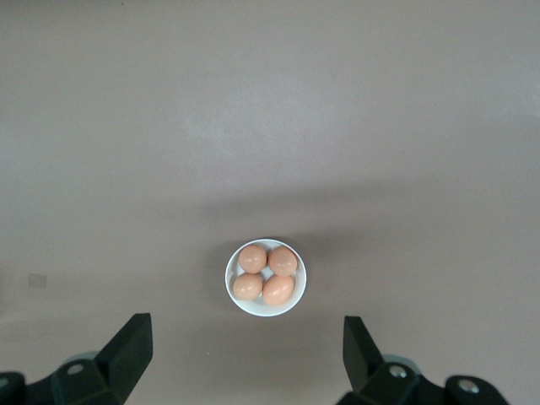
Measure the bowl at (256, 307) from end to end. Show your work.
Actual size ≈ 12.2 cm
Edge pixels: (225, 278), (305, 278)
Apparent size = 305 - 225 = 80 px
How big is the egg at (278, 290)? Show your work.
Actual size ≈ 4.4 cm
Edge pixels: (262, 290), (292, 290)
Apparent size = 292 - 262 = 30 px
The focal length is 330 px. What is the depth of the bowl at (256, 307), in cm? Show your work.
Distance = focal length * actual size / apparent size = 330 * 12.2 / 80 = 50.3 cm
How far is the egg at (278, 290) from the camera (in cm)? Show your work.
Distance = focal length * actual size / apparent size = 330 * 4.4 / 30 = 48.4 cm
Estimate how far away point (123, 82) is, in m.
0.481
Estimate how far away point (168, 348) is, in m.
0.545
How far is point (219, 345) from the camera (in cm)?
54.5
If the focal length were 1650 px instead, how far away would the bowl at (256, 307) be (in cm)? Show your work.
Distance = focal length * actual size / apparent size = 1650 * 12.2 / 80 = 251.6 cm
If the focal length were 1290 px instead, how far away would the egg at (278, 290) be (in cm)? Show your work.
Distance = focal length * actual size / apparent size = 1290 * 4.4 / 30 = 189.2 cm
